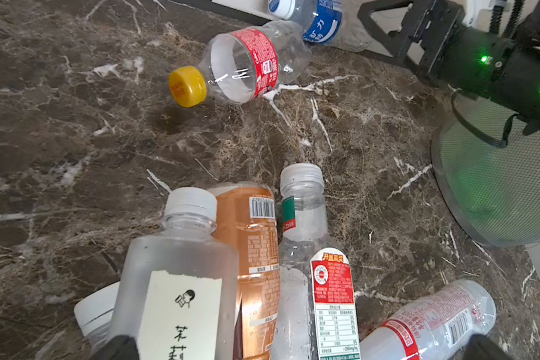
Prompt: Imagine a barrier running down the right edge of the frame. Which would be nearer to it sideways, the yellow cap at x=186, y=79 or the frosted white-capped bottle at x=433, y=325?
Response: The frosted white-capped bottle

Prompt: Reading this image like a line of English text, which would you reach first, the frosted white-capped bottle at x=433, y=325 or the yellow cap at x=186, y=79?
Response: The yellow cap

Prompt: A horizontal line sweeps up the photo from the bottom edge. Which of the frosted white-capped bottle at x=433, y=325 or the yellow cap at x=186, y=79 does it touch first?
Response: The frosted white-capped bottle

